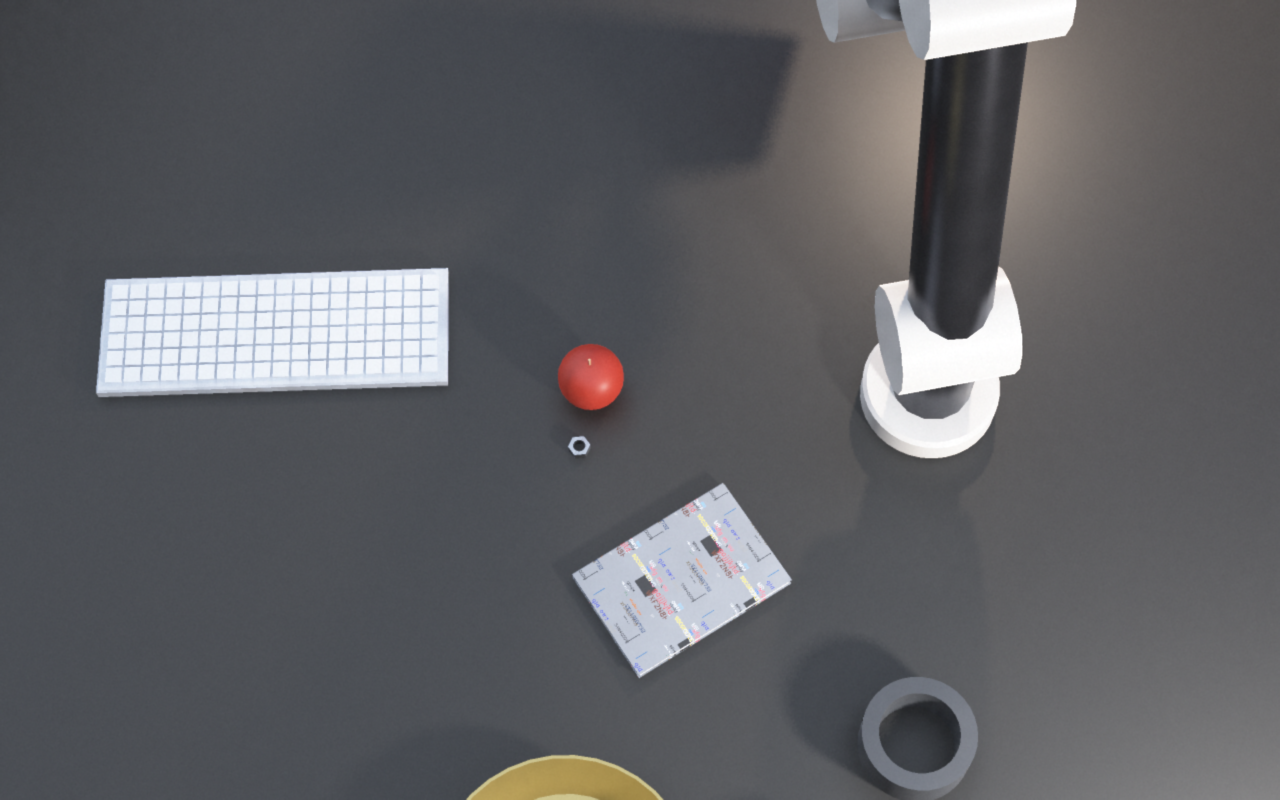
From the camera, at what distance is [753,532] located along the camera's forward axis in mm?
2021

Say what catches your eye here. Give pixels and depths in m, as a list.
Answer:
- book (681, 579): 2.002 m
- nut (576, 442): 2.069 m

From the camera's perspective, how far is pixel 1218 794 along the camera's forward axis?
1.923 m

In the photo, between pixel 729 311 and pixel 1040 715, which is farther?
pixel 729 311

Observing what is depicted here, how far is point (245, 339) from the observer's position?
2107mm

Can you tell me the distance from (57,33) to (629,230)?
2.250 ft

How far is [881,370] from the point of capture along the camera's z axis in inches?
81.29

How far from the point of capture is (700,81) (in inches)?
88.44

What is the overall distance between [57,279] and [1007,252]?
100.0 cm

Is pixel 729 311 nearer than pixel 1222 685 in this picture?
No

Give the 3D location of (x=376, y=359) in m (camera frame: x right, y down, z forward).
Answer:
(-0.270, -0.041, 2.096)

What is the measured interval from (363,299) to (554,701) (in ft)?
1.544

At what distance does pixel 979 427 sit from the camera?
2.040 meters

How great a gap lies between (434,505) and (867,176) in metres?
0.585

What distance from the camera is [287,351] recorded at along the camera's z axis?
6.891 feet

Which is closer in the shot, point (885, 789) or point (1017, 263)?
point (885, 789)

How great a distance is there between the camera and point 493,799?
1.901m

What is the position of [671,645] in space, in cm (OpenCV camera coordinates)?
(3.0, 23.7, 197.5)
